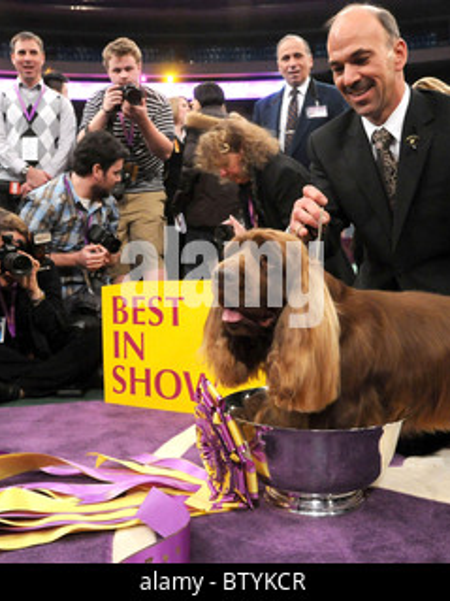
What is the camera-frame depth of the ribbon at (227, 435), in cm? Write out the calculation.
Edge pixels: (204, 375), (235, 509)
True size parallel to the image plane ≈ 35.9 cm
Size in pixels = sqrt((235 - 204)^2 + (509 - 375)^2) = 138 px
Focal length ≈ 650 px
Depth = focal length * true size / size in pixels = 650 * 35.9 / 138 = 169.1 cm
